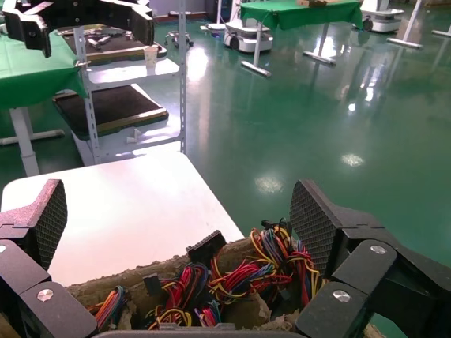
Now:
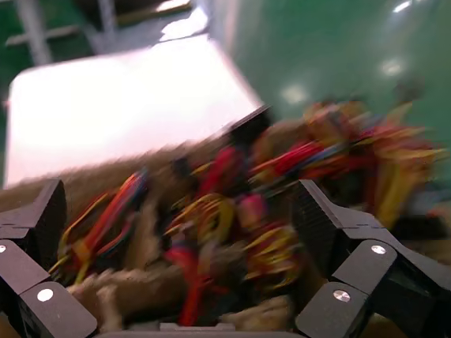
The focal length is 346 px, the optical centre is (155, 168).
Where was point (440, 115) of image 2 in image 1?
[393, 208]
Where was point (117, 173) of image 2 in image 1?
[100, 289]
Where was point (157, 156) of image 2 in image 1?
[133, 274]
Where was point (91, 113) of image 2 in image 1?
[75, 219]
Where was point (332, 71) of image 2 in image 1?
[294, 168]
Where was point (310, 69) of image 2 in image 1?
[275, 166]
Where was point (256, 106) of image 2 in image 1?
[223, 211]
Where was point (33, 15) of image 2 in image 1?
[24, 124]
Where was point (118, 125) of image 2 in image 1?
[100, 230]
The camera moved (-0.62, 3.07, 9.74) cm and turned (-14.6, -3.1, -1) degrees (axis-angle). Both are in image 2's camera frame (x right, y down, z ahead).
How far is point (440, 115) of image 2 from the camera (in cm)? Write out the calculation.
Match in image 1: (393, 208)
Lens distortion: small
With the camera's turn undone = (393, 208) rotated by (14.6, 3.1, 1) degrees = (422, 124)
Disparity in x = 422 - 440 = -18 px
Pixels from centre = 422 - 155 = 267 px
Depth = (focal length * move right - pixels from centre * move ahead) / disparity = (346 * (-0.62) - 267 * 9.74) / (-18) = (-214.52 - 2600.58) / (-18) = -2815.1 / (-18) = 156.4 cm
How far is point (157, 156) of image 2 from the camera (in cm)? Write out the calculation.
Match in image 1: (133, 274)
Lens distortion: small
With the camera's turn undone = (133, 274) rotated by (14.6, 3.1, 1) degrees = (151, 182)
Disparity in y = 182 - 156 = 26 px
Pixels from centre = 182 - 168 = 14 px
Depth = (focal length * move down - pixels from centre * move ahead) / disparity = (346 * 3.07 - 14 * 9.74) / 26 = (1062.22 - 136.36) / 26 = 925.86 / 26 = 35.6 cm
